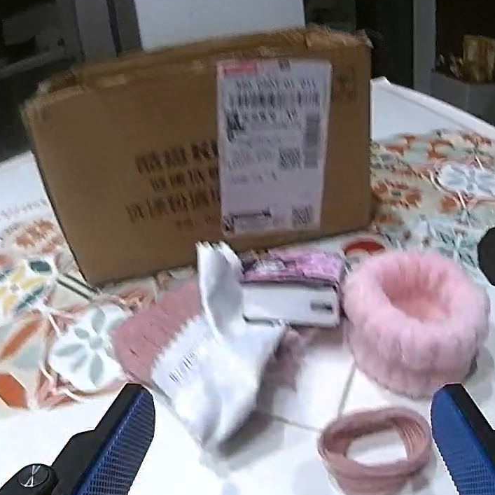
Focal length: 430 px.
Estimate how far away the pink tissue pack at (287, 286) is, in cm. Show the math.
Real span ≈ 5.1 cm
Endpoints: (242, 285), (338, 289)
Span in the image = √((338 - 242)² + (289 - 285)²) = 96 px
Depth = focal length × real span / span in the image = 430 × 5.1 / 96 = 22.8 cm
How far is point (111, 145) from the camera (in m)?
0.247
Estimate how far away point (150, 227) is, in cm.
29.0
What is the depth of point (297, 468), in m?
0.190
